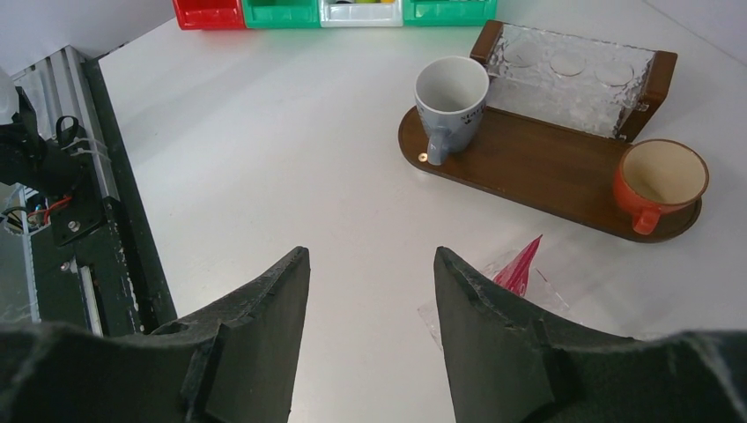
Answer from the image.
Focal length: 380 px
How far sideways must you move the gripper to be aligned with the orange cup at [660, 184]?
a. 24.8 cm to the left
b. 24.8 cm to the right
b.
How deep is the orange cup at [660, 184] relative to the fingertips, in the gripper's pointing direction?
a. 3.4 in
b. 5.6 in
b.
